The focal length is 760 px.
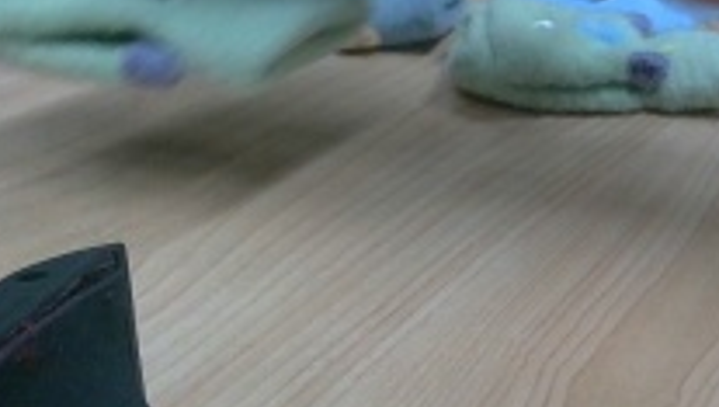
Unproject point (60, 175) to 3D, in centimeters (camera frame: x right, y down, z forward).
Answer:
(-9.9, -0.9, 26.6)

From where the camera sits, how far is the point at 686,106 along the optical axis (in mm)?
285

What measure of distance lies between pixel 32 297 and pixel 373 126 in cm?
21.3

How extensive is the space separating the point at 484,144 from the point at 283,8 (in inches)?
3.48

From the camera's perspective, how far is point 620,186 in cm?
24.4

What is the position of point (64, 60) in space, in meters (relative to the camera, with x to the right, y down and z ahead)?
(-0.087, -0.042, 0.237)

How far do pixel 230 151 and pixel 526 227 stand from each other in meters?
0.11

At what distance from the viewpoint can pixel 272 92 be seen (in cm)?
31.7

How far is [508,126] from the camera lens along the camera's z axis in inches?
11.08

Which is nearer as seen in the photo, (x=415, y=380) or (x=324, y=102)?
(x=415, y=380)

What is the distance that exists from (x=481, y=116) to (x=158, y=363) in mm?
158

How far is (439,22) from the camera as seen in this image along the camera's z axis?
0.34m

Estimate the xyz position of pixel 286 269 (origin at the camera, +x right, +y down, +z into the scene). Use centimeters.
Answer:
(-2.0, 1.9, 21.5)

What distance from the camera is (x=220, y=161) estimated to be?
26.9 centimetres

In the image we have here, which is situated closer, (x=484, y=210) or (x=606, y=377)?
(x=606, y=377)

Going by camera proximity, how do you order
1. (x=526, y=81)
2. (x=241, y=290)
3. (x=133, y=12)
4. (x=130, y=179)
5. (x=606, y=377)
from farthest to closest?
1. (x=526, y=81)
2. (x=130, y=179)
3. (x=133, y=12)
4. (x=241, y=290)
5. (x=606, y=377)

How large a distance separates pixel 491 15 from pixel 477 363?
0.579 feet

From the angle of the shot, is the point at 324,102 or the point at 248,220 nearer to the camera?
the point at 248,220

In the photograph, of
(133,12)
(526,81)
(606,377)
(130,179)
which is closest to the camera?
(606,377)

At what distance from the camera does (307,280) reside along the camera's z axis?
21.1 centimetres

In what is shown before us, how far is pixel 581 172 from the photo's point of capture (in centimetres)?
25.2

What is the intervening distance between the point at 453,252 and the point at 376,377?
0.05 m

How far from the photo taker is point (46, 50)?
23.9cm
